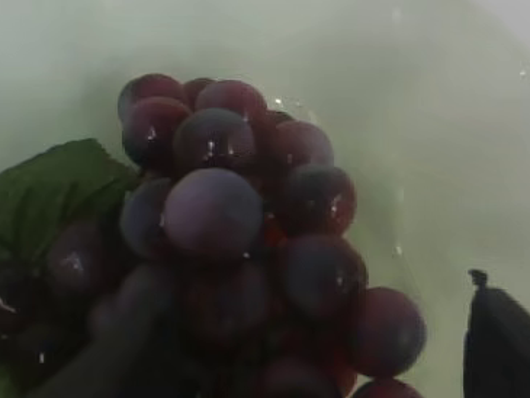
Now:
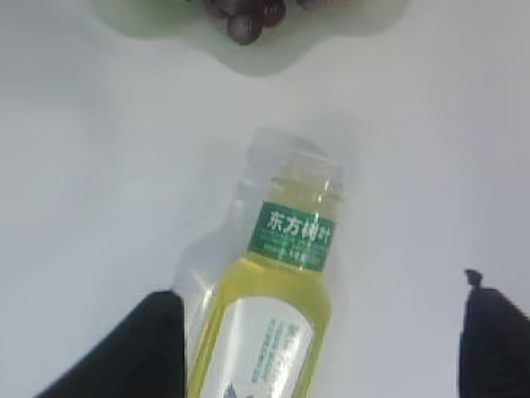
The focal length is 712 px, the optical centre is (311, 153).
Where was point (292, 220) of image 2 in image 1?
out of view
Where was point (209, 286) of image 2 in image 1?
out of view
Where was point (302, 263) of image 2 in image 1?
out of view
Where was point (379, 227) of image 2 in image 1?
out of view
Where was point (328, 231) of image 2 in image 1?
out of view
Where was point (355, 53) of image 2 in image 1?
out of view
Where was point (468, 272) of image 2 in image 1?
out of view
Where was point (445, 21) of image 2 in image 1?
out of view
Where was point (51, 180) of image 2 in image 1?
out of view
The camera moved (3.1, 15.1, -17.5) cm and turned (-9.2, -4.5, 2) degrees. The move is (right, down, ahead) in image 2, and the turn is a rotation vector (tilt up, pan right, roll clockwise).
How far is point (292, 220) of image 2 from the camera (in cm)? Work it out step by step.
Same point in image 1: out of view, so can't triangulate
Depth ≈ 35.4 cm
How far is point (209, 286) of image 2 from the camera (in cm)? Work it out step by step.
Same point in image 1: out of view, so can't triangulate
Depth ≈ 39.5 cm
